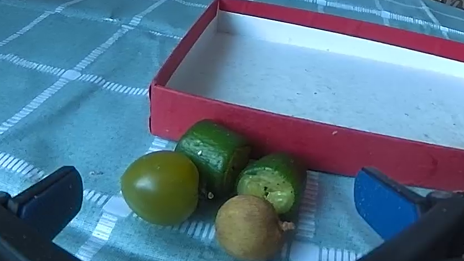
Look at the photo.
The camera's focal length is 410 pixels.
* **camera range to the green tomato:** 163 mm
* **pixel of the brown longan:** (x=248, y=227)
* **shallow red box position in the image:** (x=343, y=146)
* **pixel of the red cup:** Not in view
